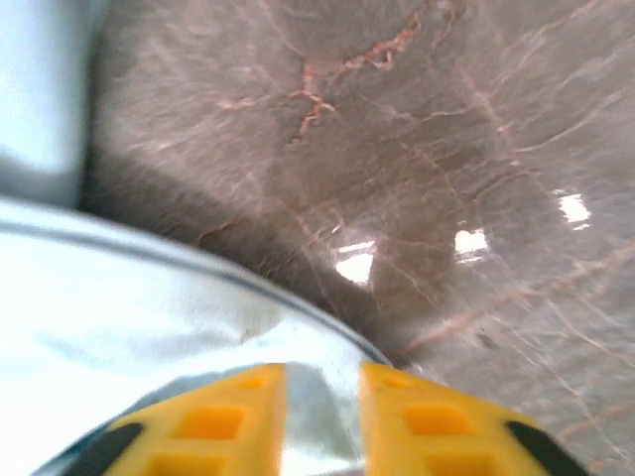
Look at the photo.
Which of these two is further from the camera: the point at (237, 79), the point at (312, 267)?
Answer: the point at (312, 267)
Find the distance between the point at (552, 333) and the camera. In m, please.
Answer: 0.097 m
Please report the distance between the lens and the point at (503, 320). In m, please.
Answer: 0.097 m
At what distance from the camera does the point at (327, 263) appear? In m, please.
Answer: 0.095 m
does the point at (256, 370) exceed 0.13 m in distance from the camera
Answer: no
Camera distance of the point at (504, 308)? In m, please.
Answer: 0.095 m
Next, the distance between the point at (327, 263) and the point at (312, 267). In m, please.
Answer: 0.004 m
